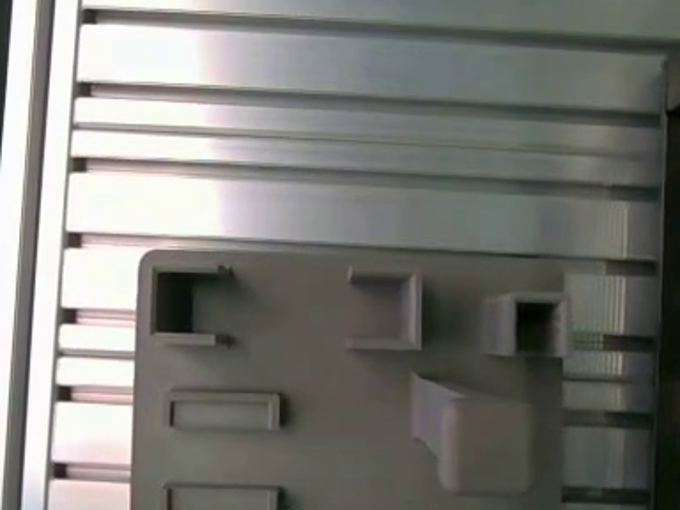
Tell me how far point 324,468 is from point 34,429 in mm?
151

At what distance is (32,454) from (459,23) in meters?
0.32

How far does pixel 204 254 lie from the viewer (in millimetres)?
360

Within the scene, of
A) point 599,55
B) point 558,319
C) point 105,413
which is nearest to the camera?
point 558,319

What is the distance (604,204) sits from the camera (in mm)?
370

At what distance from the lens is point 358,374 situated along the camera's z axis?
0.35 m

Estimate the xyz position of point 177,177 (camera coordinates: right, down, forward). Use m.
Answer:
(-0.085, -0.040, 0.369)

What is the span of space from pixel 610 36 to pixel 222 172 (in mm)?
218

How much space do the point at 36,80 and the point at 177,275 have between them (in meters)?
0.13

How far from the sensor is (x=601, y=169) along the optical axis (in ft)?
1.22

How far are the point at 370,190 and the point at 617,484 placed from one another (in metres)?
0.20

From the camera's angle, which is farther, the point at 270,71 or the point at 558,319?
the point at 270,71

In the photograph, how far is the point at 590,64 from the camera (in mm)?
378

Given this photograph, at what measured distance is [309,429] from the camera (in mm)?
349

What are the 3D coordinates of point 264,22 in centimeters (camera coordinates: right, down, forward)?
(-4.0, -12.3, 37.8)

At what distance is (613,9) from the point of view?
0.38m

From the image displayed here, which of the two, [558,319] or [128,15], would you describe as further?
[128,15]

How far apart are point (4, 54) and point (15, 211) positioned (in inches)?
40.25

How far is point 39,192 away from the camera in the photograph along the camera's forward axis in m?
0.38

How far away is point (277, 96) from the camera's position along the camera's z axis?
37.5cm

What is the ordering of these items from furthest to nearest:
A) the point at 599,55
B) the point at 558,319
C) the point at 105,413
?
the point at 599,55 → the point at 105,413 → the point at 558,319

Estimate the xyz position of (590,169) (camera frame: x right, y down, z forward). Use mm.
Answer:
(132, -45, 372)
